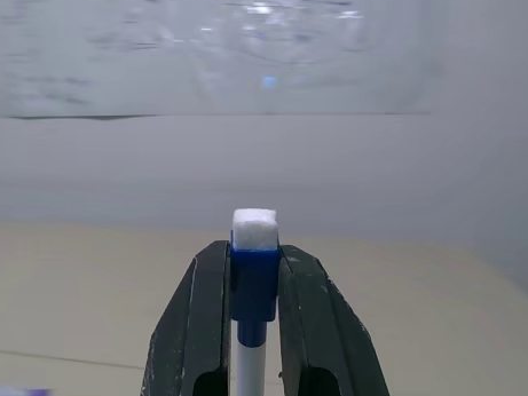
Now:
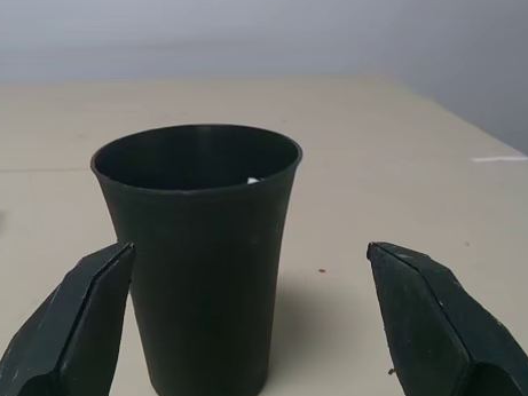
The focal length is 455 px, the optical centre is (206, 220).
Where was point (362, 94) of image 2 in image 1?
[453, 277]
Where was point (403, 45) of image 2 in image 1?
[490, 205]
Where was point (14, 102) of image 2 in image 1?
[99, 251]
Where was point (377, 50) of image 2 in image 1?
[462, 209]
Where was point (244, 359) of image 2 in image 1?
out of view
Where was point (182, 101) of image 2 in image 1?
hidden
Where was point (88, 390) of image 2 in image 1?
on the gripper
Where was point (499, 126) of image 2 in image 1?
out of view
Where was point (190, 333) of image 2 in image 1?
out of view
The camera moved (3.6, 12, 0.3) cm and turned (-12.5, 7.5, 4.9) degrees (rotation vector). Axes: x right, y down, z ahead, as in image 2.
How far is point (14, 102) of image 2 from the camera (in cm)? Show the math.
Same point in image 1: (99, 251)
Lens distortion: small
Corrected for the turn = (99, 251) rotated by (12.5, -7.5, -4.9) degrees = (32, 163)
Parallax in y = 163 - 102 = 61 px
Pixels from centre = 163 - 220 = -57 px
Depth = (focal length · move down - pixels from centre · move ahead) / parallax = (455 · 12 - (-57) · 0.3) / 61 = (5460 - (-17.1)) / 61 = 5477.1 / 61 = 89.8 cm
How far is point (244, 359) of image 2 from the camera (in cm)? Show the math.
Same point in image 1: out of view, so can't triangulate
Estimated depth ≈ 20.1 cm
